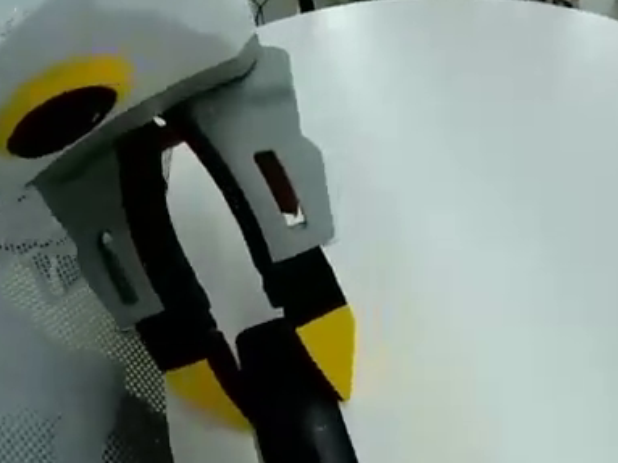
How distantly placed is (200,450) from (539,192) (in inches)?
9.83

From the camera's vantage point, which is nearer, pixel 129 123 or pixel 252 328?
pixel 129 123

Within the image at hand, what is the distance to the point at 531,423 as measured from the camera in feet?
0.348

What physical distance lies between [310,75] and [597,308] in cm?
34.6

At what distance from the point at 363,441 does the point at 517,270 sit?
0.118 m

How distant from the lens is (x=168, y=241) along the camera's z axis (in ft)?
0.389

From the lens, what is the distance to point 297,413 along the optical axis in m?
0.124

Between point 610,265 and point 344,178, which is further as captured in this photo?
point 344,178

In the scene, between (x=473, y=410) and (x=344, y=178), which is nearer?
(x=473, y=410)

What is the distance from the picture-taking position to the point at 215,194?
252mm

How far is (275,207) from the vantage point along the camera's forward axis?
0.331ft

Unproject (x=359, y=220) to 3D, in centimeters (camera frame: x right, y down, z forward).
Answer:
(2.9, -0.7, 20.0)

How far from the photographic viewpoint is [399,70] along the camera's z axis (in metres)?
0.323

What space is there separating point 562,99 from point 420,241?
0.807 ft

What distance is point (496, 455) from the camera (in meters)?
0.103

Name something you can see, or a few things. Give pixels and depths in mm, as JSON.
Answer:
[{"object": "remote", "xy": [302, 431], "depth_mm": 119}]

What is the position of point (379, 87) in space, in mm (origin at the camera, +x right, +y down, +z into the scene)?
(62, -141, 303)

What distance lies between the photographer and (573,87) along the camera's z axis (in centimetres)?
26.6
